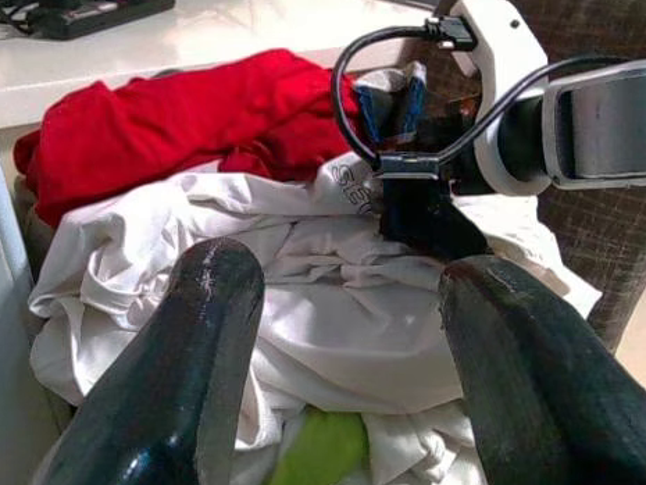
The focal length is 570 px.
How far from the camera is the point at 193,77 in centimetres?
38.7

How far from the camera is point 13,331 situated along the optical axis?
31.6 cm

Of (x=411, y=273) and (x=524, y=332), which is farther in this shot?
(x=411, y=273)

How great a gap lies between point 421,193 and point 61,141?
0.217 m

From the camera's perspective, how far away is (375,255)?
1.050 feet

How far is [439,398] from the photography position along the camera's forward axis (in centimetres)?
29.3

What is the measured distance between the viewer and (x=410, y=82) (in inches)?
15.14

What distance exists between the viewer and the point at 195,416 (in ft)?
0.199

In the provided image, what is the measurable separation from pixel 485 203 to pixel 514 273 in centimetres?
28.2

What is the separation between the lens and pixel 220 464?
7.0cm

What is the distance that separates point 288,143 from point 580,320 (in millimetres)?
319

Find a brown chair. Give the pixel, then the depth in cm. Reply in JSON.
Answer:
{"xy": [631, 14], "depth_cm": 51.5}

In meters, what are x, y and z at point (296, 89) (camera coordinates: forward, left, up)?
(0.403, 0.019, 0.110)

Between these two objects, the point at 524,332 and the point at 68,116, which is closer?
the point at 524,332

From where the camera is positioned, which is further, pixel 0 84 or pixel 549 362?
pixel 0 84

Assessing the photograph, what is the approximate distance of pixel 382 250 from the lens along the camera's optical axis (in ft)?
1.052

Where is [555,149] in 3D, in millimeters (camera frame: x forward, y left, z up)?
(282, -114, 46)

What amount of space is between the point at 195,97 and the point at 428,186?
0.565 feet
